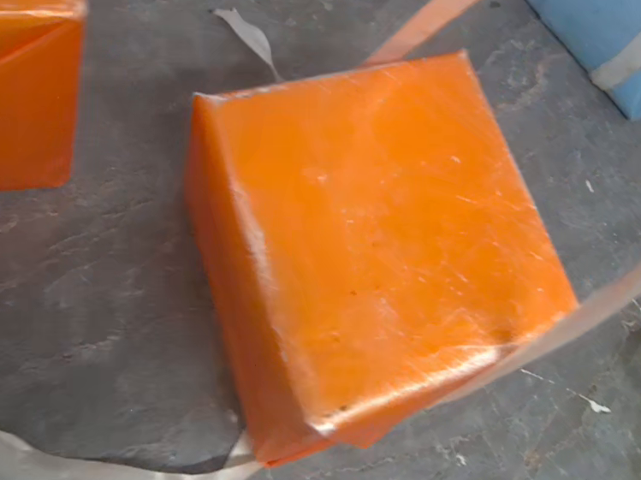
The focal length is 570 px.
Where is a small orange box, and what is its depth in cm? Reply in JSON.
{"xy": [384, 269], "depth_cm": 22.4}
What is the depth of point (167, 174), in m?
0.289
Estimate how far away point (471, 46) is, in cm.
41.3
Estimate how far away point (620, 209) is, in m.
0.421
